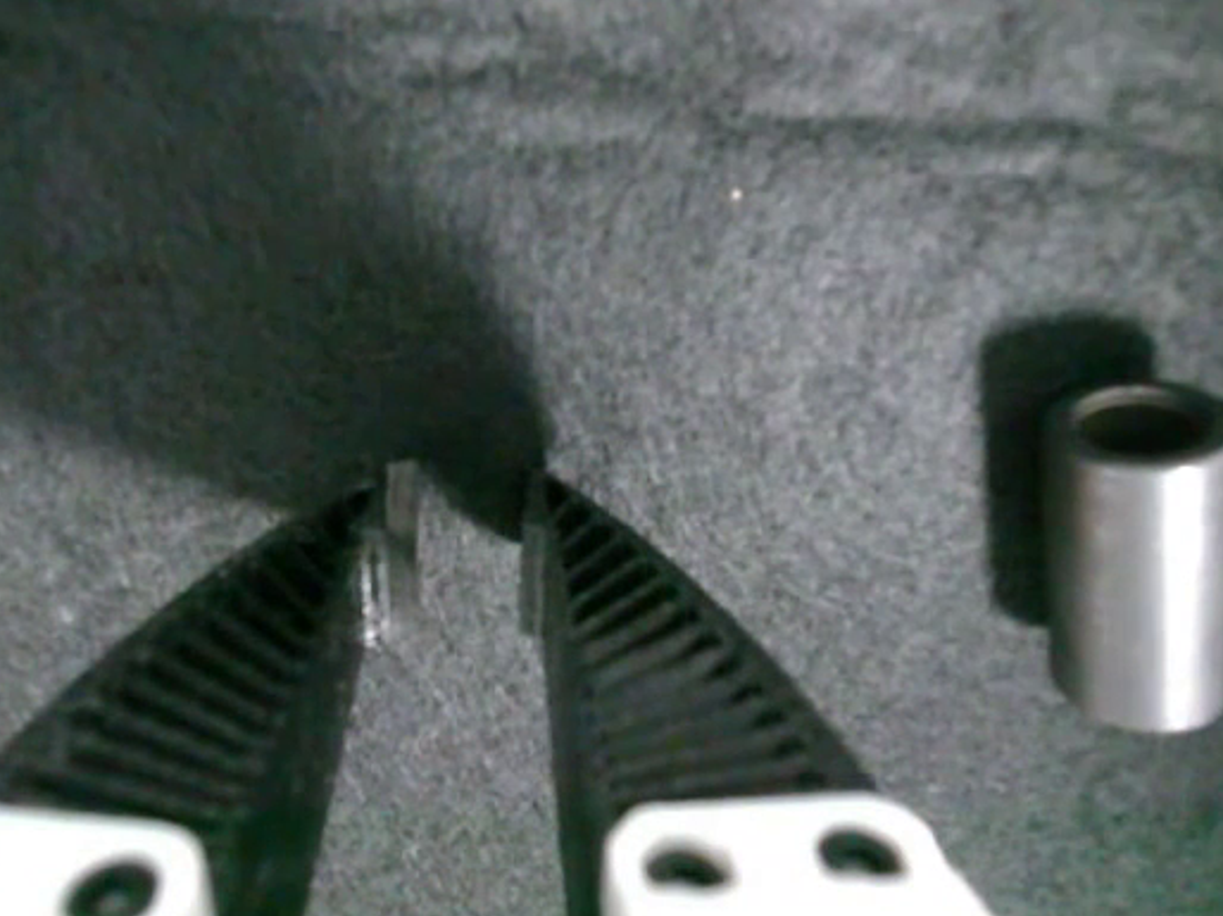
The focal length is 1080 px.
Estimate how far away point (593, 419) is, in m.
0.122
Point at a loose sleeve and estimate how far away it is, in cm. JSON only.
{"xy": [1150, 553], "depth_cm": 11.1}
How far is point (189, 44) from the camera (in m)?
0.105
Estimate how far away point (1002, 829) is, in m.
0.150
